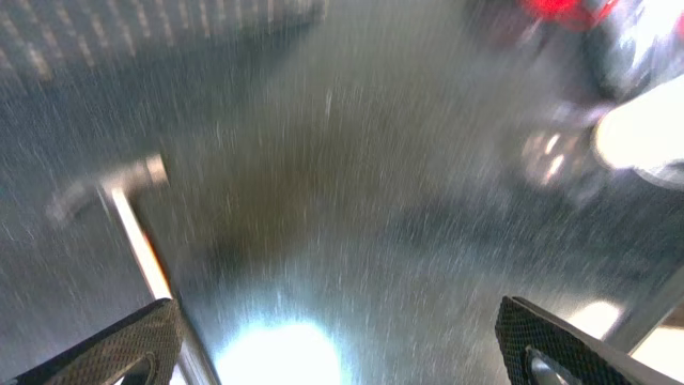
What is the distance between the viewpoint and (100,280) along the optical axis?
214 mm

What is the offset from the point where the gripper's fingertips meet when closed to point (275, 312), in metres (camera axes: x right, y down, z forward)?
(-0.045, 0.050, 0.141)

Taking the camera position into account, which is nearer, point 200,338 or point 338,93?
point 200,338

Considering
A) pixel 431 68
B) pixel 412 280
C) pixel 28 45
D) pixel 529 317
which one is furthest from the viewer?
pixel 431 68

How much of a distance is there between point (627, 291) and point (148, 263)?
427 millimetres

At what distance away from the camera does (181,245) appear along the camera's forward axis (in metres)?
0.230

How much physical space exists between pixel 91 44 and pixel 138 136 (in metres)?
0.064

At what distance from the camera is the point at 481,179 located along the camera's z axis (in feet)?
1.027

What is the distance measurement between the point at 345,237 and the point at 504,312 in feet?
0.572

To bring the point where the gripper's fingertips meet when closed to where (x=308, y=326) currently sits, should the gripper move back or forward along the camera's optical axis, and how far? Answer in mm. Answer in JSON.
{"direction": "forward", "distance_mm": 146}

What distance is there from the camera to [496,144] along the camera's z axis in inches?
12.81

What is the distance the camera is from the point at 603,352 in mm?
66

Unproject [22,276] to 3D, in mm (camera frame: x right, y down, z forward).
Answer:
(-185, 47, 203)

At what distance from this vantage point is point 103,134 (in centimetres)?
22.8

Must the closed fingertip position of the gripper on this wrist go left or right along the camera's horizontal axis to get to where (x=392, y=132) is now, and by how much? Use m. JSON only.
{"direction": "right", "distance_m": 0.044}

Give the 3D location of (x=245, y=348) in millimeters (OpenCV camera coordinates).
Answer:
(-63, 101, 231)

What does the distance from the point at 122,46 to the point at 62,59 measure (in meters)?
0.036

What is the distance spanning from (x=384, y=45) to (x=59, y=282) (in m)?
0.294

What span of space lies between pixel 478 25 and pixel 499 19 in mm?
30

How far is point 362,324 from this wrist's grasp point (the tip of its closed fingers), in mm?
172

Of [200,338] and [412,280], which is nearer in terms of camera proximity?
[200,338]

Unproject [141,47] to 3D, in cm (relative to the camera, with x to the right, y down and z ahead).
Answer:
(-14.0, -10.4, 24.5)

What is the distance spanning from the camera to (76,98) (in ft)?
0.743

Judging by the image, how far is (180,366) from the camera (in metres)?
0.217

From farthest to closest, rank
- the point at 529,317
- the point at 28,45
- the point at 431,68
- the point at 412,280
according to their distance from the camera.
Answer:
the point at 431,68, the point at 412,280, the point at 28,45, the point at 529,317

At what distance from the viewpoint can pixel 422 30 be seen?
323 mm

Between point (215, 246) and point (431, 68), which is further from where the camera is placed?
point (431, 68)
